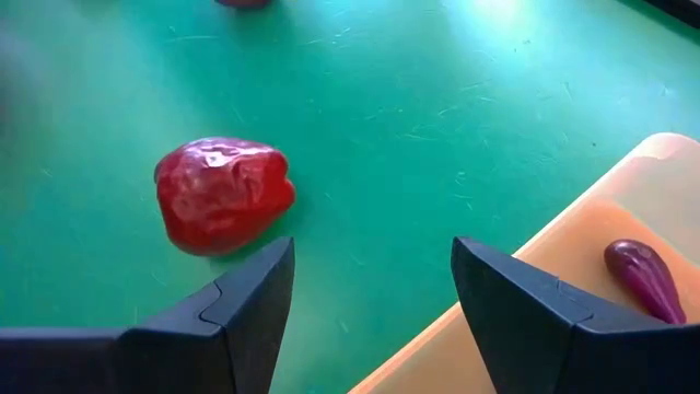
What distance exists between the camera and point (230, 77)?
0.333 m

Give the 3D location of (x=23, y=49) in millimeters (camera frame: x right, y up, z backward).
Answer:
(-345, 156, -372)

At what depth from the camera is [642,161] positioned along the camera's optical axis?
0.270 meters

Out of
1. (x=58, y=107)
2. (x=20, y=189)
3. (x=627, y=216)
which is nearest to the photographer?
(x=627, y=216)

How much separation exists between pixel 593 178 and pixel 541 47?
0.138m

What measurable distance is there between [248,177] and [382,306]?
12.1 centimetres

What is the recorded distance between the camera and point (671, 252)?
23.8 centimetres

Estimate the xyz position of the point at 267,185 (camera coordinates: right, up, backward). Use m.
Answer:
(-0.052, 0.008, -0.223)

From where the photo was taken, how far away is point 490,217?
0.849ft

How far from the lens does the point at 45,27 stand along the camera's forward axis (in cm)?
38.4

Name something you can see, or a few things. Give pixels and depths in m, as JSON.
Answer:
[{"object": "tan tray", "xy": [656, 164], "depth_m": 0.267}]

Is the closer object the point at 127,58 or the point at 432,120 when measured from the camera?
the point at 432,120

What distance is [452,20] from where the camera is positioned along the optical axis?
1.137 ft

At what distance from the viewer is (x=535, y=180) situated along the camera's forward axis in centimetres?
26.9

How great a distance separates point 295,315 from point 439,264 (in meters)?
0.104

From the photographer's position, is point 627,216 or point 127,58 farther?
point 127,58

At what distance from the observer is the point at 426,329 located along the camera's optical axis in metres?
0.229

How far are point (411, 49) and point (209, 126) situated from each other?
19.8 cm
